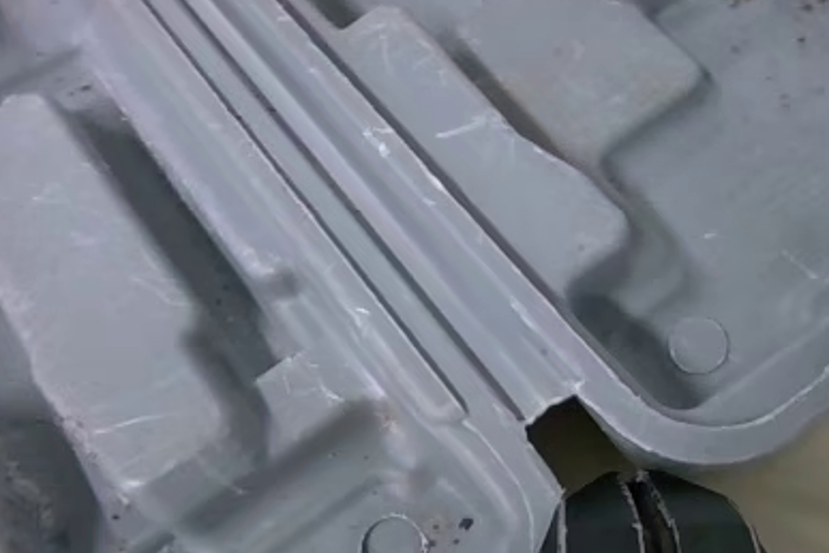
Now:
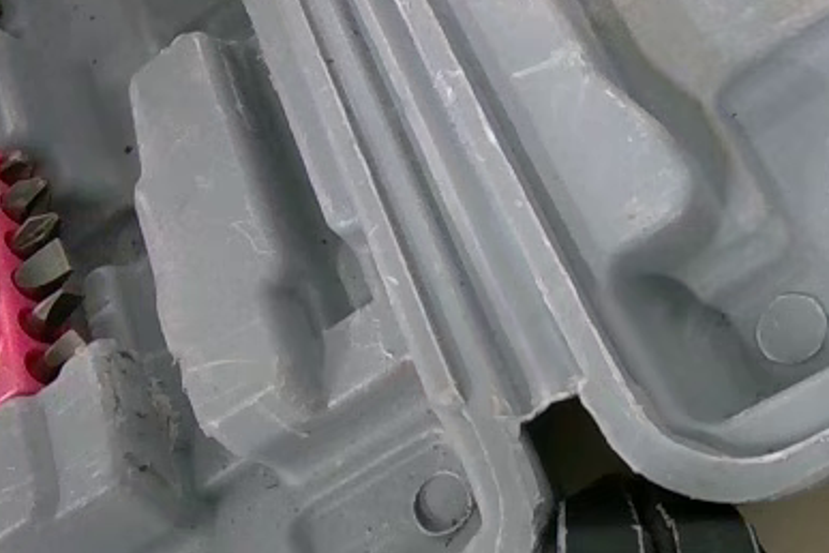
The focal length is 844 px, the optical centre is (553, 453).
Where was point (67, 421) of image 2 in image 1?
moved
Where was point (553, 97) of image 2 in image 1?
moved
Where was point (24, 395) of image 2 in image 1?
out of view
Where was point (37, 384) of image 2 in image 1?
out of view
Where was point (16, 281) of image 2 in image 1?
out of view
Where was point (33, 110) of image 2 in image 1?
out of view
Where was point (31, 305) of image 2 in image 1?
out of view
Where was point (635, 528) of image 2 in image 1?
on the gripper
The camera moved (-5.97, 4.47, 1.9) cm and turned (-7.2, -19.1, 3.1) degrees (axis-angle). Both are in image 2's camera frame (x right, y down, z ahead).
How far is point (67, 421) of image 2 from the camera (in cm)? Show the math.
Match in image 1: it moved, so can't triangulate
Depth ~ 11.7 cm
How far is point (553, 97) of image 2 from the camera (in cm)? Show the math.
Match in image 1: it moved, so can't triangulate
Depth ~ 10.0 cm
